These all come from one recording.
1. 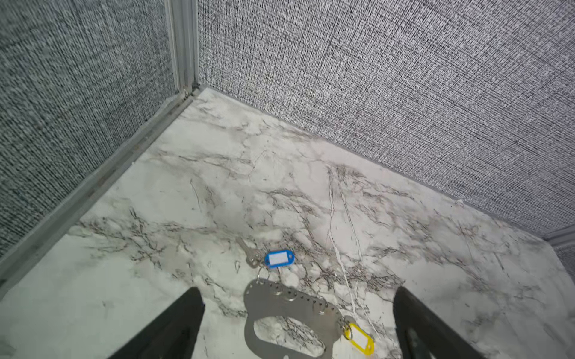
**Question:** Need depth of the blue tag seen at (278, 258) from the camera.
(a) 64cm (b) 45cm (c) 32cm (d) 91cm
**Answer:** (c)

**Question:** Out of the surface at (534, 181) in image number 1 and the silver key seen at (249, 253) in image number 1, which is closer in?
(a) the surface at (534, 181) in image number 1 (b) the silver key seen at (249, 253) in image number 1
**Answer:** (b)

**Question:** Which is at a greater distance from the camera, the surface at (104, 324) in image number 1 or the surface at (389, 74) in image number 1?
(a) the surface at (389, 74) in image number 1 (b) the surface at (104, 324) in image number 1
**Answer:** (a)

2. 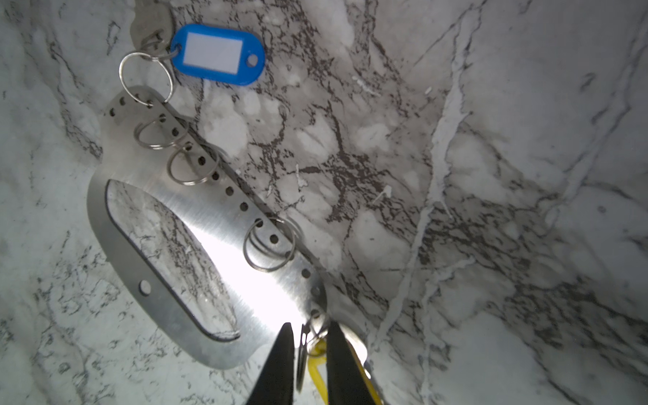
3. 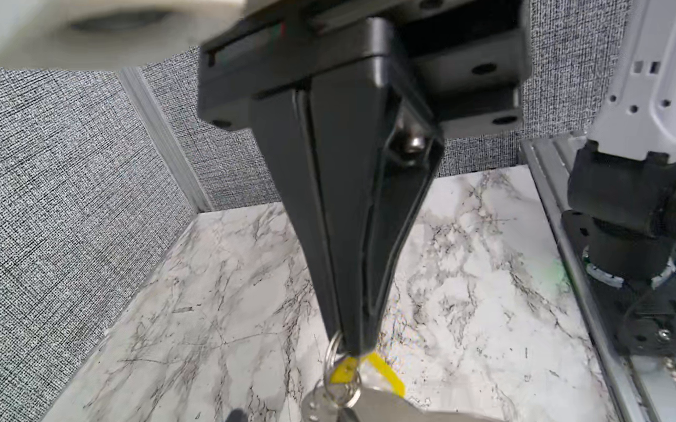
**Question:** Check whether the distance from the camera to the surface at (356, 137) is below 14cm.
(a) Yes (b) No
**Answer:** (a)

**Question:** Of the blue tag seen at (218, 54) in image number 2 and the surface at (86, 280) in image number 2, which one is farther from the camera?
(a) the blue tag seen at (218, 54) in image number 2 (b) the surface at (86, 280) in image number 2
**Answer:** (b)

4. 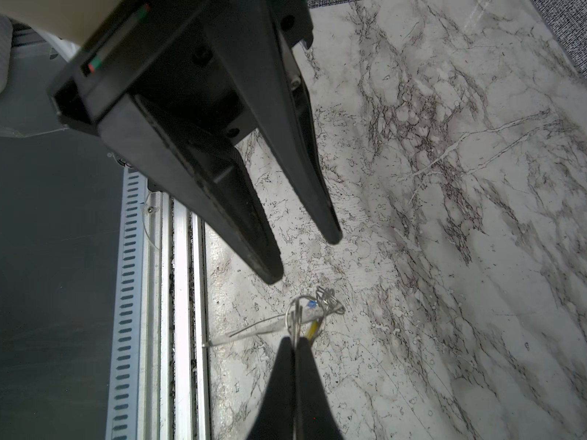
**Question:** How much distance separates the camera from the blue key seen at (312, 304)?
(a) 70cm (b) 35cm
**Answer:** (b)

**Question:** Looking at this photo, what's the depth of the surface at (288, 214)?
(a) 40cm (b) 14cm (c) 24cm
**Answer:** (a)

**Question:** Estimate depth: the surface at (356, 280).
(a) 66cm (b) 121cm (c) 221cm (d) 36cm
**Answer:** (d)

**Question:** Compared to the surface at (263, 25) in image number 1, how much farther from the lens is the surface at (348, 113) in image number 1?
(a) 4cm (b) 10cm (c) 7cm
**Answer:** (b)

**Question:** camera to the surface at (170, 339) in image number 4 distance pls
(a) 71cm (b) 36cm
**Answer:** (b)

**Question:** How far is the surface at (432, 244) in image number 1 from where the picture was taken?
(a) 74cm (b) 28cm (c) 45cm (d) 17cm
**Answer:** (c)

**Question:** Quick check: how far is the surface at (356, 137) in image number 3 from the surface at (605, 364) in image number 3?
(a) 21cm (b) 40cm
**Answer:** (b)

